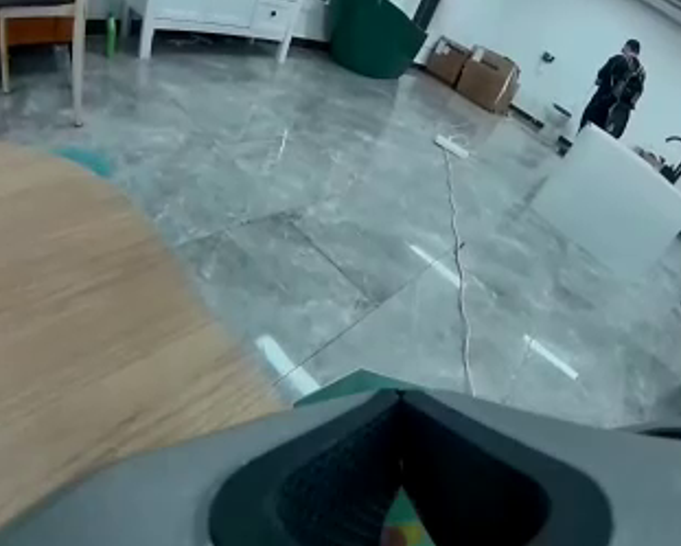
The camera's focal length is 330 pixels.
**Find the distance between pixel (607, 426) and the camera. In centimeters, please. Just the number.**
75.0

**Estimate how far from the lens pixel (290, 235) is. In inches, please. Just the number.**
35.8

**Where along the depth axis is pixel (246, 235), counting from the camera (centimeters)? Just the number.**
85.7

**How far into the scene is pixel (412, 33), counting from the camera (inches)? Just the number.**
88.5

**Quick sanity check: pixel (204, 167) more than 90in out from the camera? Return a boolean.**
false

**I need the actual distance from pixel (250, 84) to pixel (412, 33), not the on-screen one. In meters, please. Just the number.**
1.598

